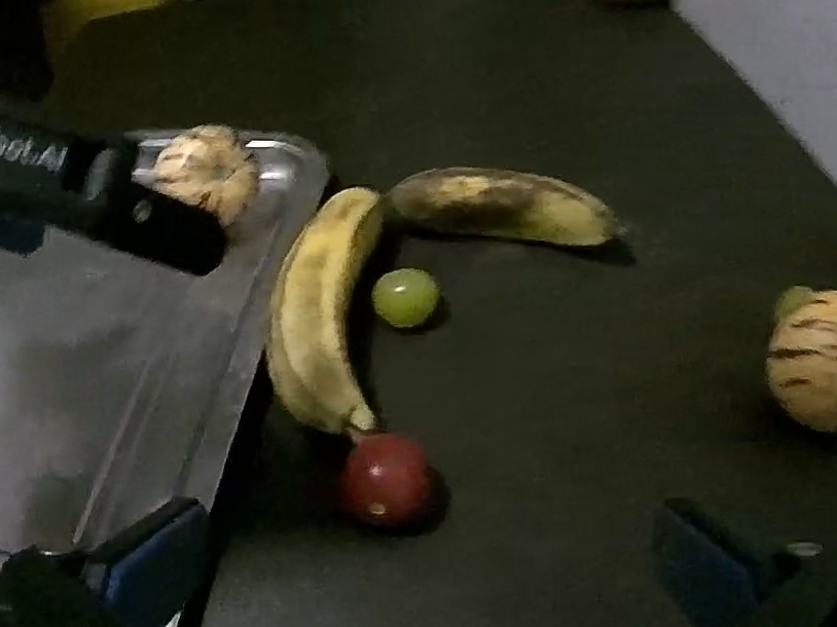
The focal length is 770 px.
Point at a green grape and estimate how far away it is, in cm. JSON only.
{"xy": [407, 295], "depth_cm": 31.3}
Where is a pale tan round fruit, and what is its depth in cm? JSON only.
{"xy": [830, 364], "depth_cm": 25.0}
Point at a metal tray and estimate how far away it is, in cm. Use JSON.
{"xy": [30, 402], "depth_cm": 29.8}
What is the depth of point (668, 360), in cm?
30.9
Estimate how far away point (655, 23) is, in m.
0.536
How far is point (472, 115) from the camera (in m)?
0.439
